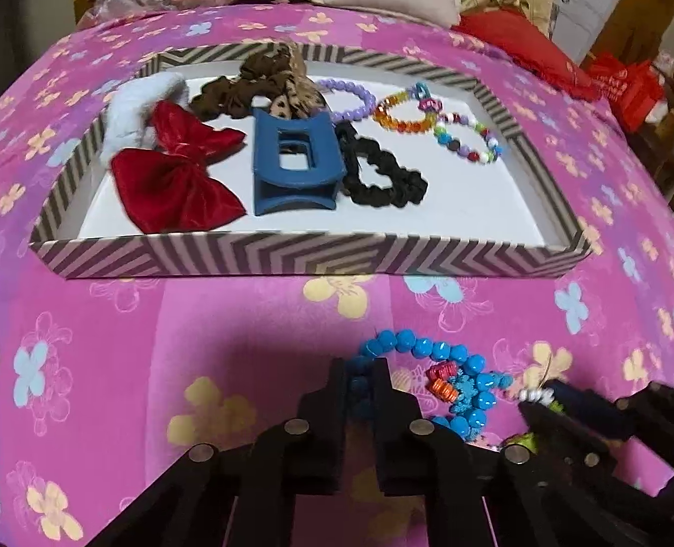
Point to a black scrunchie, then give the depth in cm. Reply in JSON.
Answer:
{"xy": [381, 177], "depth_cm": 19.6}

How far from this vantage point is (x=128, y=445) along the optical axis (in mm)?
99

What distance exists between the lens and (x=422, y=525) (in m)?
0.100

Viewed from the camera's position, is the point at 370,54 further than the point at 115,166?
Yes

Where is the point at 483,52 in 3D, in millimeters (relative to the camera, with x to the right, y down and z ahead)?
(274, -442, 440)

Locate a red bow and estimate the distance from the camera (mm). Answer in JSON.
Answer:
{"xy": [175, 187], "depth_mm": 140}

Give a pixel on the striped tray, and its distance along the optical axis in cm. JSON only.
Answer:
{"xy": [310, 252], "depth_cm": 13.0}

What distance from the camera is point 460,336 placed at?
149mm

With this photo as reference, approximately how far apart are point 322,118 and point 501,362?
17.8 cm

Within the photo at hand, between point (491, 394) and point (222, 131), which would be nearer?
point (491, 394)

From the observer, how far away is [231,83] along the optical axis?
0.205 metres

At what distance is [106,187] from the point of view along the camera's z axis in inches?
6.37

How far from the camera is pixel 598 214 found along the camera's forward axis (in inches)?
9.51

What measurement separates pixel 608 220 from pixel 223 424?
15.58 inches

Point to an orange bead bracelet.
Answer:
(406, 112)

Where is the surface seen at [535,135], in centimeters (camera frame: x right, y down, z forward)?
(23.8, -17.4, 29.4)

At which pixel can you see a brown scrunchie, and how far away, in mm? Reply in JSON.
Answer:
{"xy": [255, 87], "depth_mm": 193}

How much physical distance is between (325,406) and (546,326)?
153 millimetres

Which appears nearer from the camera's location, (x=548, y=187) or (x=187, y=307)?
(x=187, y=307)

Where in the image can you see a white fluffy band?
(135,107)

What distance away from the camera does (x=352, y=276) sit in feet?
0.514

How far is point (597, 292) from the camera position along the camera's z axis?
0.184 metres

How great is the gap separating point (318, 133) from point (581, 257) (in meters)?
0.185
